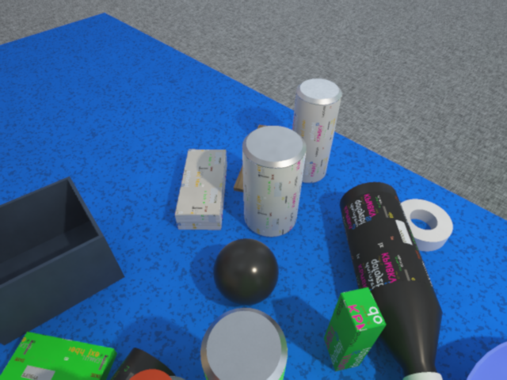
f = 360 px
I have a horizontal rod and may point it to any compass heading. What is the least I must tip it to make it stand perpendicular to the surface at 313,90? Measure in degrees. 90
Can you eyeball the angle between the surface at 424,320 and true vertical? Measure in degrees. 61
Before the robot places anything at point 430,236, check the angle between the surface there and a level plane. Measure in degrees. 0
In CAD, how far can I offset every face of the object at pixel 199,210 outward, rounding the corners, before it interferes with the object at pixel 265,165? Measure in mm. 28
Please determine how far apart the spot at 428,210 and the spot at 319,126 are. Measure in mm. 170
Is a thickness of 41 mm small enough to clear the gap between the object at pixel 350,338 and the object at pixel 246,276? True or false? True
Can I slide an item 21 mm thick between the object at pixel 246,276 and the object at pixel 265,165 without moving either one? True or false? True
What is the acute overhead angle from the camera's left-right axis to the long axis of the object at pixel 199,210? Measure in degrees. 89
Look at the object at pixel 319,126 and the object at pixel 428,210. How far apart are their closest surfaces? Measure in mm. 104
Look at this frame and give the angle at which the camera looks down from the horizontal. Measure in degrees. 47
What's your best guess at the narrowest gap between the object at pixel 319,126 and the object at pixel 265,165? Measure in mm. 41
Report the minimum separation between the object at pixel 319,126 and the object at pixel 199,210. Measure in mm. 89
